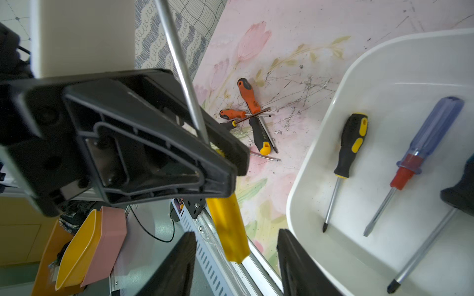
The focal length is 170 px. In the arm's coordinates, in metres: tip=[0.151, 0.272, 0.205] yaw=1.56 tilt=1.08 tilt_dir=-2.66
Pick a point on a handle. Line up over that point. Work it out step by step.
Handle: pixel (228, 226)
Where the gripper would land: (235, 239)
Error right in the picture ≈ 0.000 m
Error up in the picture ≈ 0.007 m
Picture right, in the arm's axes = (cos(yaw), sin(yaw)) = (cos(1.56), sin(1.56)) = (0.011, 1.000)
Picture up, in the arm's axes = (-sin(yaw), cos(yaw)) = (-1.000, 0.011)
Move = error right · picture right + error up · picture up = 0.000 · (0.011, 1.000) + 0.007 · (-1.000, 0.011) = (-0.007, 0.000) m
Goal = tip + move = (0.151, 0.272) + (-0.007, 0.000) = (0.144, 0.272) m
Length of the move = √((-0.007)² + 0.000²) = 0.007 m
Already lined up (within 0.02 m)? 0.007 < 0.02, so yes
